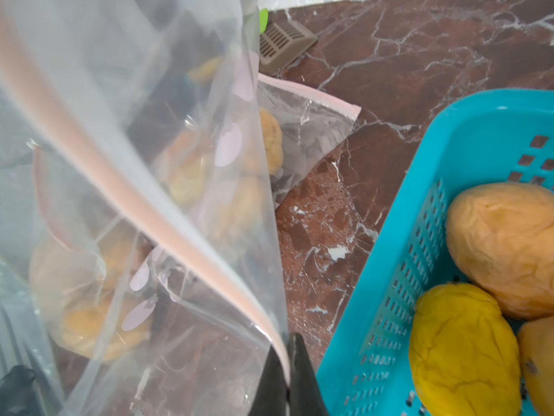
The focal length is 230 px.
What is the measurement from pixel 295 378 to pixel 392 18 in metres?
0.421

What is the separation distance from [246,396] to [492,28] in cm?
45.1

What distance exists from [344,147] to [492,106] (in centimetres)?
15.9

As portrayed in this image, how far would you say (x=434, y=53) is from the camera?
27.4 cm

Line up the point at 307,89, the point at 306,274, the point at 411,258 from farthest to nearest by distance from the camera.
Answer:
the point at 307,89 > the point at 306,274 > the point at 411,258

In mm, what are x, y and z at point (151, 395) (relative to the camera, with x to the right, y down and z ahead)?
(-148, 206, 278)

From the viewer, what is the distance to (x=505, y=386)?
0.121 metres

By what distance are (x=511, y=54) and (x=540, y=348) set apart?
269mm

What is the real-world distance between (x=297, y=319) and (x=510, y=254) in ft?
0.565

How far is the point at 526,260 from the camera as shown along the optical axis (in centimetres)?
12.7

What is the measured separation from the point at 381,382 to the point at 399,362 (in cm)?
2.6

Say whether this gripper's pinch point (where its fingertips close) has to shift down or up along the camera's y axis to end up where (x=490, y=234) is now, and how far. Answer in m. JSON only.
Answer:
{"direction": "up", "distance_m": 0.036}

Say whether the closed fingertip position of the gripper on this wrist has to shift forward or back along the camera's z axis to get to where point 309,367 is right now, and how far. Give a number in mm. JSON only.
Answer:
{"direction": "back", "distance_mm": 21}

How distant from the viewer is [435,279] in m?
0.187

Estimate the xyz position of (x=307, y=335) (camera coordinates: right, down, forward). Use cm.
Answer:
(3.0, 11.3, 22.2)

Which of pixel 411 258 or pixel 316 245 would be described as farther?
pixel 316 245

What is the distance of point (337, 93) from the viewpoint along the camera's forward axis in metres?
0.316

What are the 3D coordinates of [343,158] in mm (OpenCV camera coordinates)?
(79, -55, 276)

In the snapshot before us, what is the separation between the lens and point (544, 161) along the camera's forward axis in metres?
0.131

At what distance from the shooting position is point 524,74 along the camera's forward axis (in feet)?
0.730

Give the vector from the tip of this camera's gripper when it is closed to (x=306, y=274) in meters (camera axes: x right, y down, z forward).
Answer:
(0.027, 0.013, 0.149)

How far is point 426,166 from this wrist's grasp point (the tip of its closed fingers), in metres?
0.115

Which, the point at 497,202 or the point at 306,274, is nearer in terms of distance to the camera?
the point at 497,202

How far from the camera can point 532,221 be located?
125mm

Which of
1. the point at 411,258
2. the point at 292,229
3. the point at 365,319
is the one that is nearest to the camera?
the point at 365,319

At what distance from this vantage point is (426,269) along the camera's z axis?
171mm
